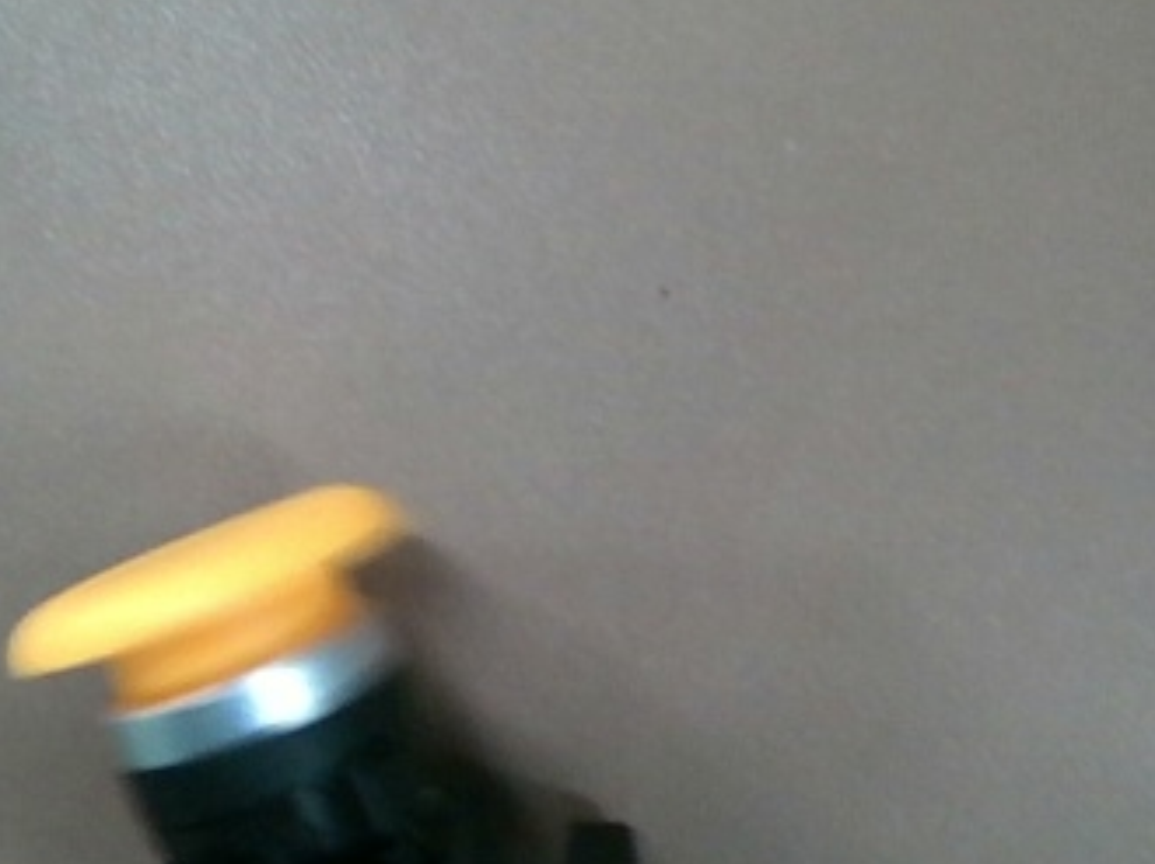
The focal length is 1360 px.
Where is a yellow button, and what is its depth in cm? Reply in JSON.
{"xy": [243, 592], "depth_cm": 12.5}
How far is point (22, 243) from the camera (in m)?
0.16
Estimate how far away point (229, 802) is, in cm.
12.5
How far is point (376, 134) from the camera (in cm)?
16.1
